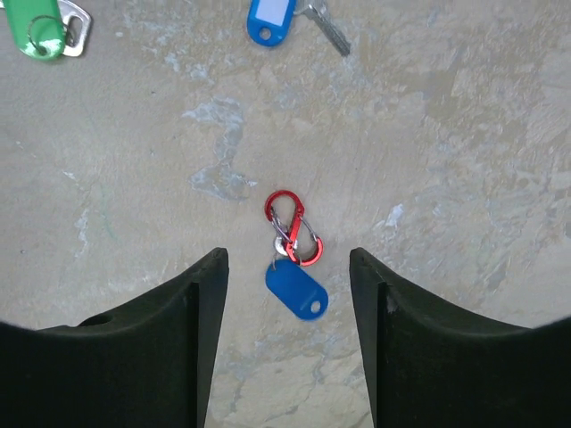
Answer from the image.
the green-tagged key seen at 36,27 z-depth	0.17 metres.
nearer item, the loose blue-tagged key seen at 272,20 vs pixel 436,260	The loose blue-tagged key seen at 272,20.
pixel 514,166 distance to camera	0.23 metres.
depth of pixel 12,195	0.19 metres.
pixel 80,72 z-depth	0.18 metres.
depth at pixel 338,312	0.24 metres.
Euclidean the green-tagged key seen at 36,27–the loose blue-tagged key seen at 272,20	0.11 metres.
